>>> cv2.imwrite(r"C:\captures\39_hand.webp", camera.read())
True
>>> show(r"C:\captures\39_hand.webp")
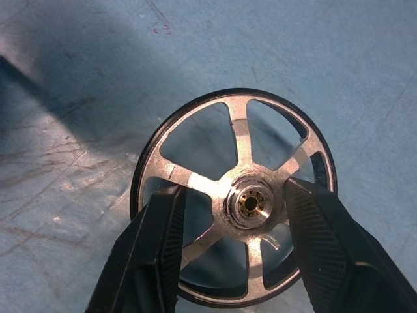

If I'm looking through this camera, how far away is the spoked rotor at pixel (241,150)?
About 9.6 cm
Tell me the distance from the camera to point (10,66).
About 12.1 cm
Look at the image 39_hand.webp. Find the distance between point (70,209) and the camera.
About 11.2 cm
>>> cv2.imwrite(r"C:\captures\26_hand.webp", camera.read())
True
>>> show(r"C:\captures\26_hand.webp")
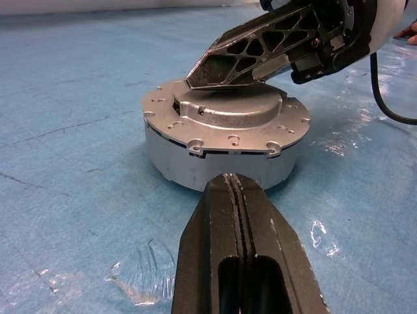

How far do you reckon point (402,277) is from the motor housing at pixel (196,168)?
About 10.0 cm
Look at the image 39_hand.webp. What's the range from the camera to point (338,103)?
About 15.2 cm
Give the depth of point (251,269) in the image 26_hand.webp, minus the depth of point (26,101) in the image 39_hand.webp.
-5.8 cm
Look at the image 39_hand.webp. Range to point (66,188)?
About 11.3 cm
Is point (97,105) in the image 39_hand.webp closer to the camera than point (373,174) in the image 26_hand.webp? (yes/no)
Yes
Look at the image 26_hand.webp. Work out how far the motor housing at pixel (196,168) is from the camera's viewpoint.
About 12.0 cm
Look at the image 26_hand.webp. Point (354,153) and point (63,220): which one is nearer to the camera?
Point (63,220)
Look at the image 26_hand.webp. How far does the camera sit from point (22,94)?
About 22.0 cm
